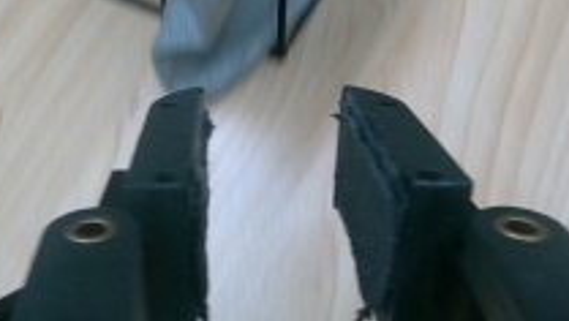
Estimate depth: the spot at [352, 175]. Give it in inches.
I'd say 4 in.

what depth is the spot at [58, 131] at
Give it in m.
Around 0.26 m.

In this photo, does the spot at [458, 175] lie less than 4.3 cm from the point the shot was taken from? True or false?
false

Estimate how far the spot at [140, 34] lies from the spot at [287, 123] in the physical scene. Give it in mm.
Somewhere around 89 mm.

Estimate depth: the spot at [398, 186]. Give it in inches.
Close to 3 in.

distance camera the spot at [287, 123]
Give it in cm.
Around 24 cm.

